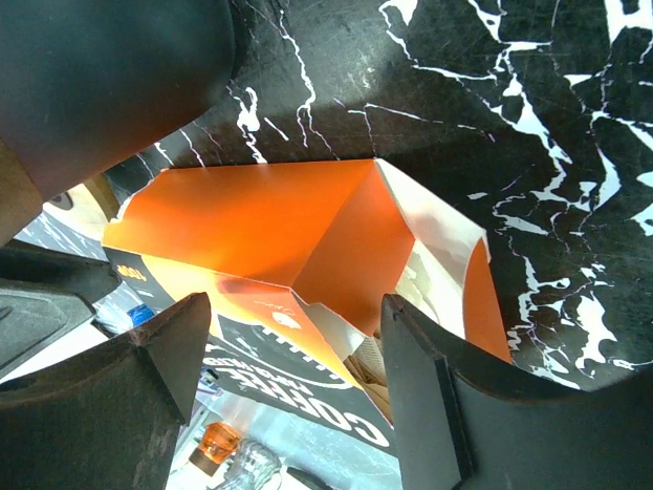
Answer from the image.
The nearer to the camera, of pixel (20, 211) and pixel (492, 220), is pixel (20, 211).
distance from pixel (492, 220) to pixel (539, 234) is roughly 0.014 m
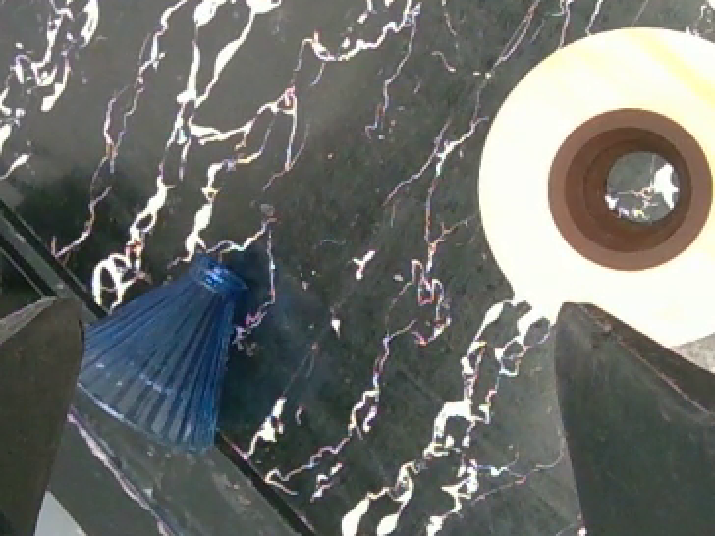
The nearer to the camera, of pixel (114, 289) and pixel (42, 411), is pixel (42, 411).
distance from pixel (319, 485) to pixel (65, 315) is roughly 0.312 m
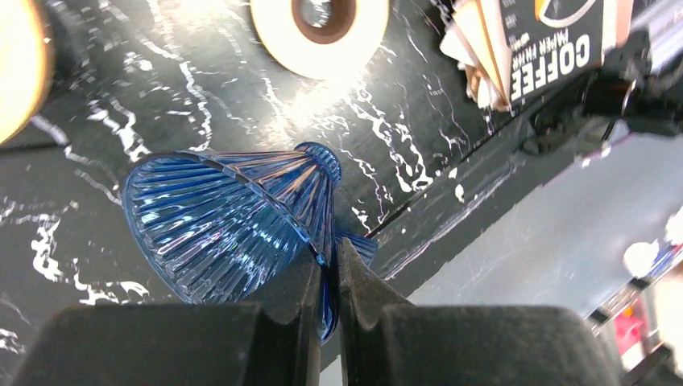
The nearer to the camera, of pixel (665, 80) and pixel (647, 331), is pixel (665, 80).
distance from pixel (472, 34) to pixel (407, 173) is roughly 0.159 m
